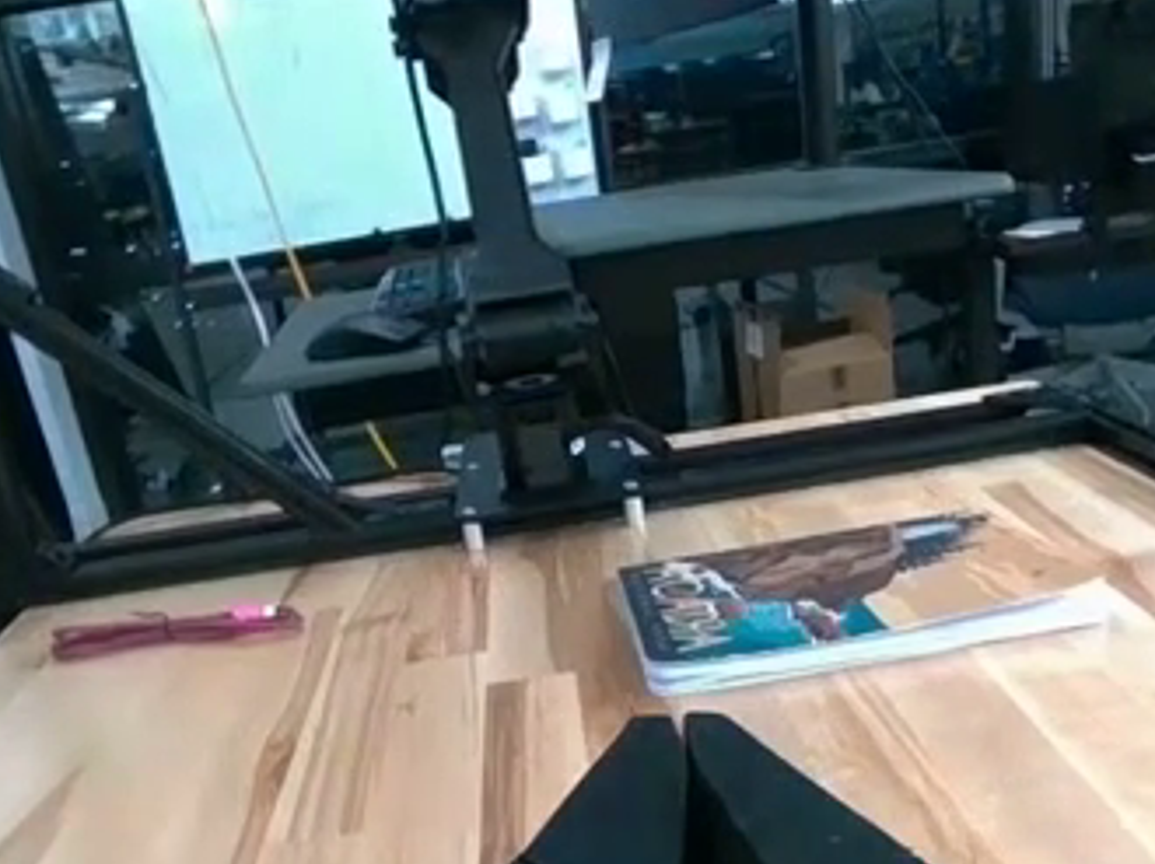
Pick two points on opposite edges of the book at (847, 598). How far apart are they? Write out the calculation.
Real size ~ 22.7 cm
Opposite edges: (633, 635), (1078, 560)
Size in pixels = sqrt((1078 - 633)**2 + (635 - 560)**2) = 451 px
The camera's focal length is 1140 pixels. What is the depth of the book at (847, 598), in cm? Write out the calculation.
Distance from the camera = focal length * real size / size in pixels = 1140 * 22.7 / 451 = 57.4 cm
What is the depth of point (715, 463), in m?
0.797
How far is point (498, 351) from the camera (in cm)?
71.5
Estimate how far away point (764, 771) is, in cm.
9.0
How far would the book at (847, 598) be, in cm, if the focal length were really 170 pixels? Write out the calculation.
Distance from the camera = focal length * real size / size in pixels = 170 * 22.7 / 451 = 8.6 cm
